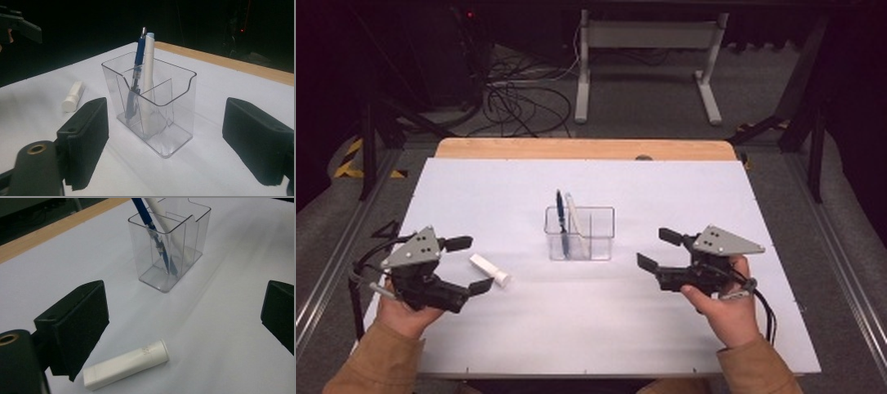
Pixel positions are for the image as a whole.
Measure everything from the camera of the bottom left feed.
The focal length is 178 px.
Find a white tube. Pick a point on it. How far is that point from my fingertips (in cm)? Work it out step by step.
Where the fingertips would meet: at (187, 299), depth ≈ 11.2 cm
White tube: at (127, 364), depth ≈ 18.3 cm
Ahead = object depth − fingertip depth = 18.3 − 11.2 = 7.1 cm
Right of the fingertips ≈ -5.7 cm
Down from the fingertips ≈ 6.8 cm
Distance = √(ahead² + right² + down²) = √(7.1² + (-5.7)² + 6.8²) = 11.4 cm
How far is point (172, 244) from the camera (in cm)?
21.7
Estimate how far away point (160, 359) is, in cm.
19.0
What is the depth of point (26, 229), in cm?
159.9
